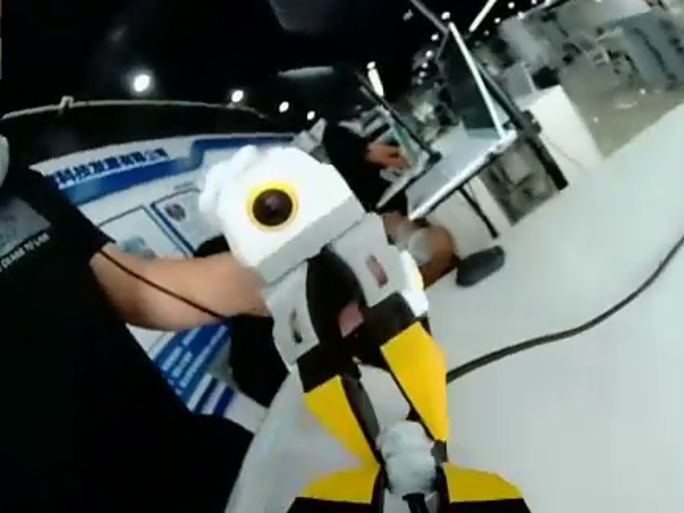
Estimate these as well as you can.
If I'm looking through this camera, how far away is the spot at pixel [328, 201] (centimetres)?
about 17.8 centimetres
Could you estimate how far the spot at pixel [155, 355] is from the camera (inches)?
about 56.3 inches
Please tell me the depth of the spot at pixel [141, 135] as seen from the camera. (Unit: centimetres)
about 220.0 centimetres
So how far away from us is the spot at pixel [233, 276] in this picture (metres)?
about 0.346 metres
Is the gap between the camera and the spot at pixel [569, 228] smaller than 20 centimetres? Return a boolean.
false
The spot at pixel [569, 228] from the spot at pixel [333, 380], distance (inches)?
about 18.7 inches
